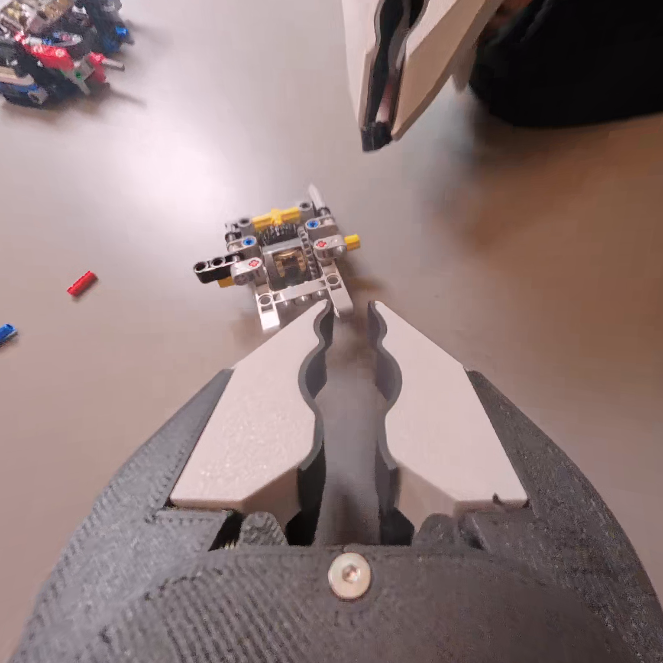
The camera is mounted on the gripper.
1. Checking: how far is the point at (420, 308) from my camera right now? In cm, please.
roughly 18.1 cm
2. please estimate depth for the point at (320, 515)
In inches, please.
roughly 5.8 in
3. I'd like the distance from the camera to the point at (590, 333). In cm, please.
roughly 16.9 cm
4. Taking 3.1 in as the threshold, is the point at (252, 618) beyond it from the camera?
nope
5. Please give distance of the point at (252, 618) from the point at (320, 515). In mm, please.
roughly 108 mm
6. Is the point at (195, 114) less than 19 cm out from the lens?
nope
